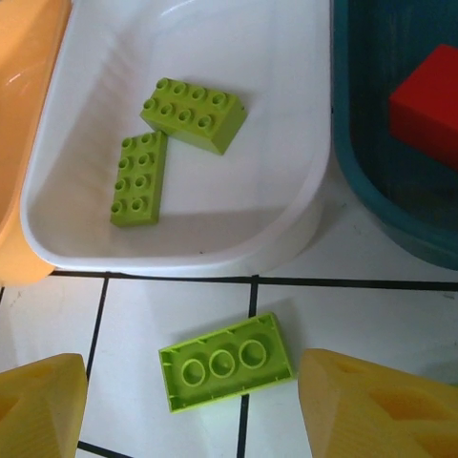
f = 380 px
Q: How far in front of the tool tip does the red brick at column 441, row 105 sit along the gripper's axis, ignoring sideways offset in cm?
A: That'd be 9.4 centimetres.
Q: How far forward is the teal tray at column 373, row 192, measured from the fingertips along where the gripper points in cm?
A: Close to 4.9 centimetres.
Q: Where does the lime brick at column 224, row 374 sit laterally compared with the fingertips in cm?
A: Approximately 1.8 centimetres to the right.
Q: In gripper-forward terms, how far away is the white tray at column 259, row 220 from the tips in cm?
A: About 12.2 centimetres along the axis.
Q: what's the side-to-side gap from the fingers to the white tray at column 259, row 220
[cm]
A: It comes to 4.0 centimetres to the right.
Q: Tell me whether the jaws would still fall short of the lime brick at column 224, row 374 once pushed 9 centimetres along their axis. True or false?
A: False.
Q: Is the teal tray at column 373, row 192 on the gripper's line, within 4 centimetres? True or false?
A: False.
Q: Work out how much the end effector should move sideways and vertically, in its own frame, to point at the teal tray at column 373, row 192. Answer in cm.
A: The alignment correction needed for the teal tray at column 373, row 192 in the gripper's own frame is 6.1 centimetres to the right and 2.9 centimetres up.
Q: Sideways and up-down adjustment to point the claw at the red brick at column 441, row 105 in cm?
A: Move 10.5 centimetres to the right and 5.1 centimetres up to align with the red brick at column 441, row 105.
